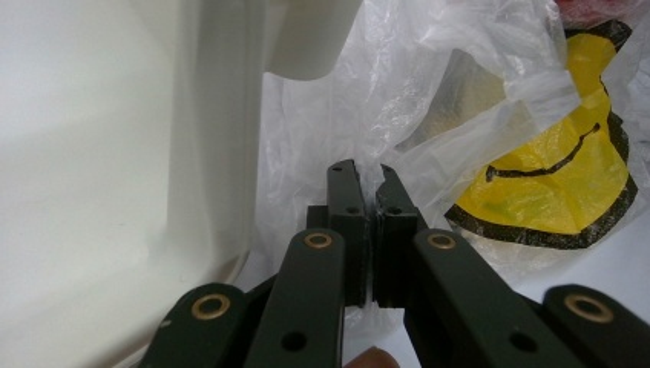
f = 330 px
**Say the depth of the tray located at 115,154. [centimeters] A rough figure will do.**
~10 cm

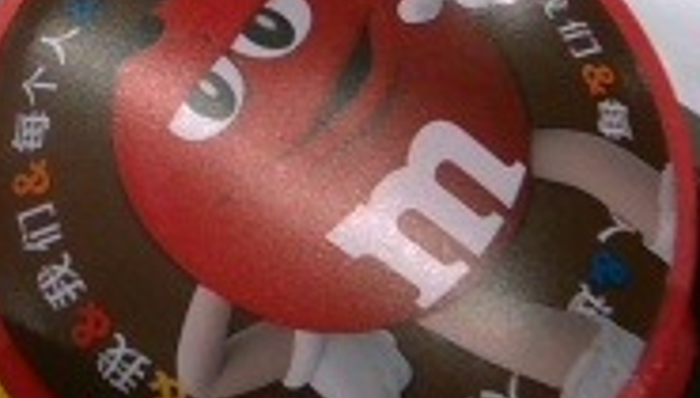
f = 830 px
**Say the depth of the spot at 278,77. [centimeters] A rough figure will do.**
~8 cm

